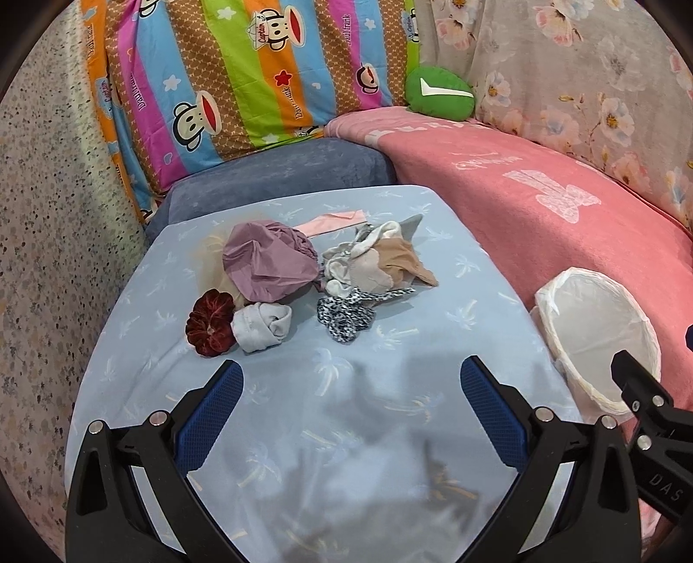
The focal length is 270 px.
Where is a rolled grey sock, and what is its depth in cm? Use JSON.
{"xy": [262, 325], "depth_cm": 26.5}
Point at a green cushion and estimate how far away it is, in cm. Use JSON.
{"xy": [440, 91], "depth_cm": 97.3}
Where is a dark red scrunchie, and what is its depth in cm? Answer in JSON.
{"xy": [210, 323], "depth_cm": 27.9}
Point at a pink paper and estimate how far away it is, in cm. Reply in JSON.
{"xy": [334, 223], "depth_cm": 45.4}
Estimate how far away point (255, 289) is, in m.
0.286
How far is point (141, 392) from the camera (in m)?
0.236
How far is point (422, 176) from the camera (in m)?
0.666
